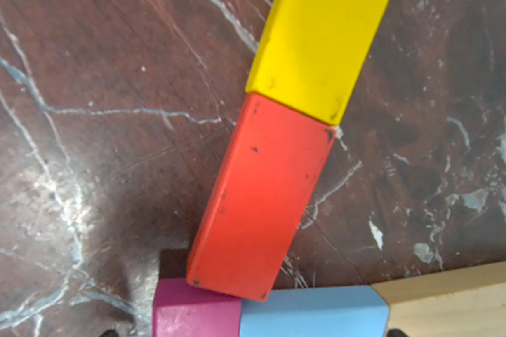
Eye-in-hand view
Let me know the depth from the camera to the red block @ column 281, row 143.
Along the camera's viewing axis, the red block @ column 281, row 143 is 8.5 cm out.
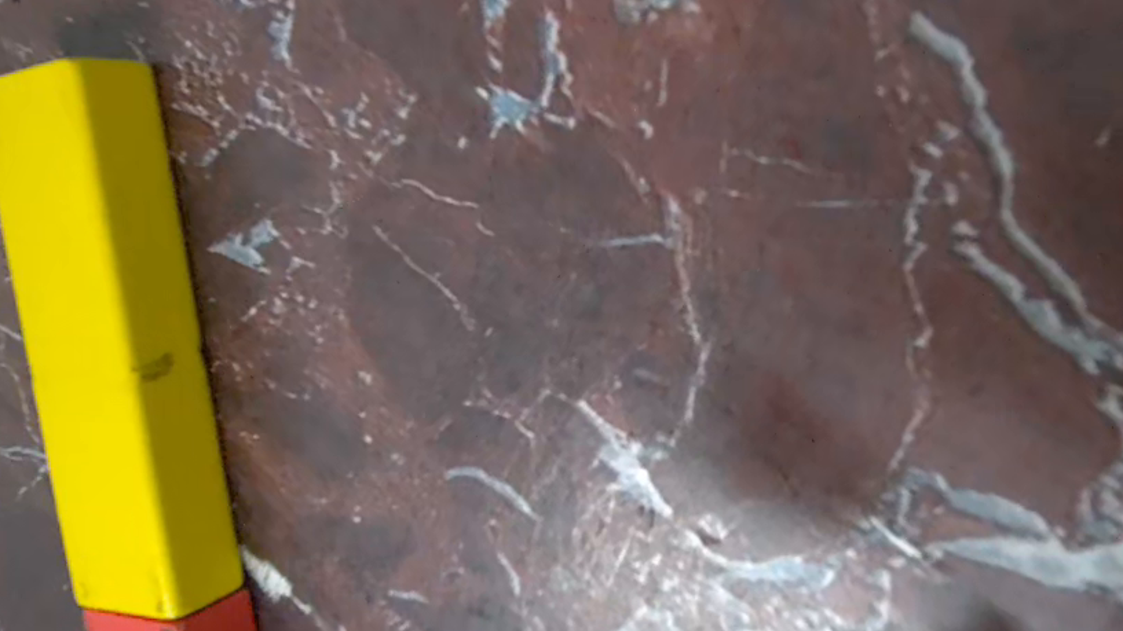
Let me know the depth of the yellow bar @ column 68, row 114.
Along the camera's viewing axis, the yellow bar @ column 68, row 114 is 15.3 cm out.
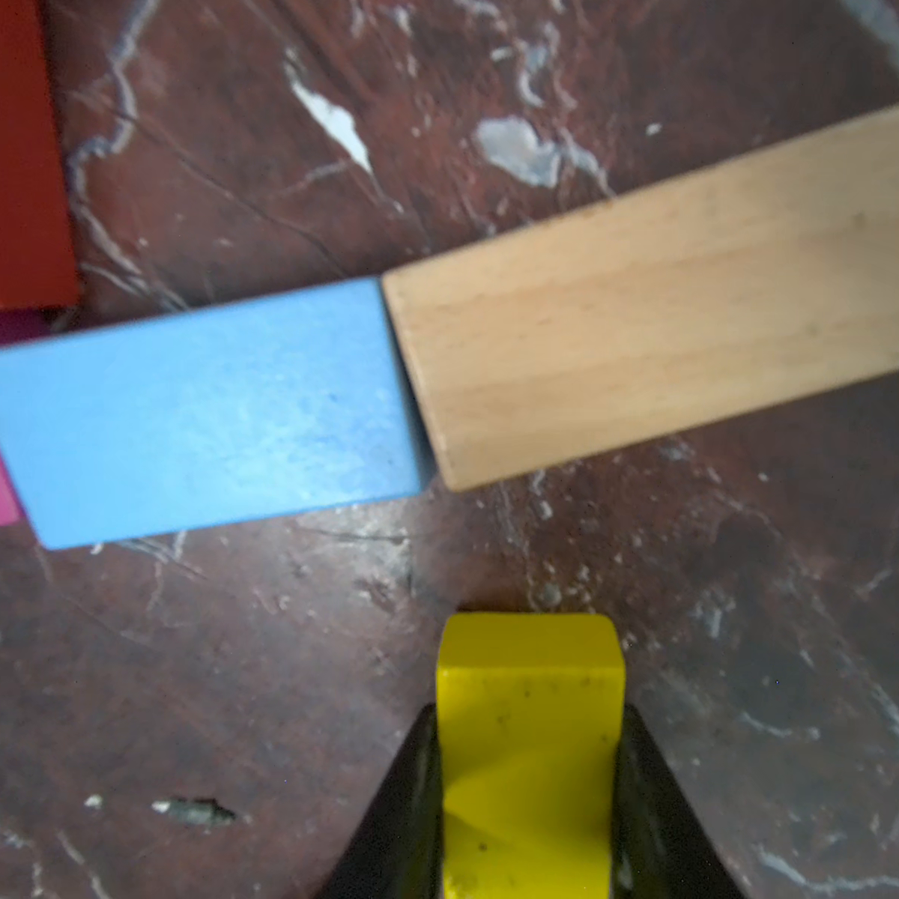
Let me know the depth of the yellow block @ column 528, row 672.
Along the camera's viewing axis, the yellow block @ column 528, row 672 is 7.8 cm out.
